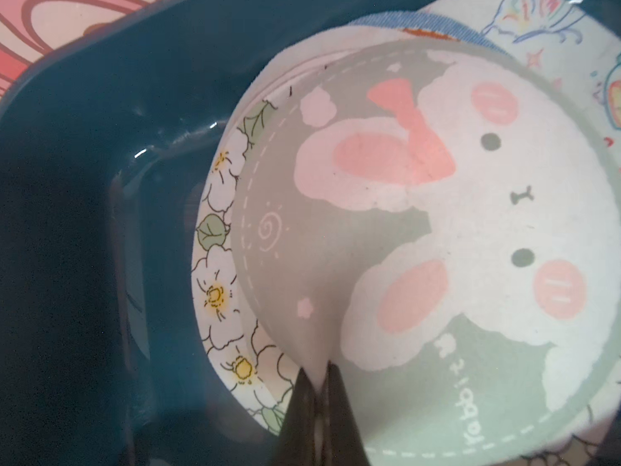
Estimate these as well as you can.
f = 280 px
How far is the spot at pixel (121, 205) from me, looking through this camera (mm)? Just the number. 192
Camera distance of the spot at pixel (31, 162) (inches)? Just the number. 6.0
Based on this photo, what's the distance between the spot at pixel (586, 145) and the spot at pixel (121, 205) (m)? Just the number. 0.249
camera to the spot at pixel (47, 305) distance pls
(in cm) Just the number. 15.0
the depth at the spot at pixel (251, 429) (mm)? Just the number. 163
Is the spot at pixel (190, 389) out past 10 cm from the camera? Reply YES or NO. YES
